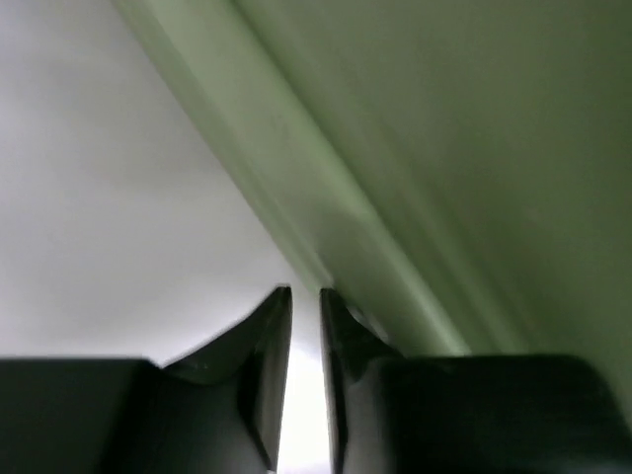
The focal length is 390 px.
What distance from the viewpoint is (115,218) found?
0.176m

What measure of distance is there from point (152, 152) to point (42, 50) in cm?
5.8

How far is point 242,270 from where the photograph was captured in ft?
0.647

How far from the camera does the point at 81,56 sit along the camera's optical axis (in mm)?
170

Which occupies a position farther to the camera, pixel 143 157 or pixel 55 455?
pixel 143 157

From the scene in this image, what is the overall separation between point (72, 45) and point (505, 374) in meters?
0.205

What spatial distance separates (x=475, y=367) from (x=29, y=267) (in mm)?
187

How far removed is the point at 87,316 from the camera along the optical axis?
0.567 ft

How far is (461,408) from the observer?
1.24 inches

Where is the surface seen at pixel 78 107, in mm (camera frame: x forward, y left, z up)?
(170, 101, 59)

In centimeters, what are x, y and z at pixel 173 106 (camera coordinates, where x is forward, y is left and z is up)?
(18.4, 6.5, 6.5)

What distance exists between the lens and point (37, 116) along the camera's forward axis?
165 mm

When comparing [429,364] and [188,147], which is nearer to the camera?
[429,364]

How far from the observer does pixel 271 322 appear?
0.407ft

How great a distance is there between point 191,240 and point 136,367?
0.503 ft

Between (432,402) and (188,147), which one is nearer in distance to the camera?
(432,402)

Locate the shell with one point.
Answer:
(464, 148)

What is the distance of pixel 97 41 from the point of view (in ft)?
0.565
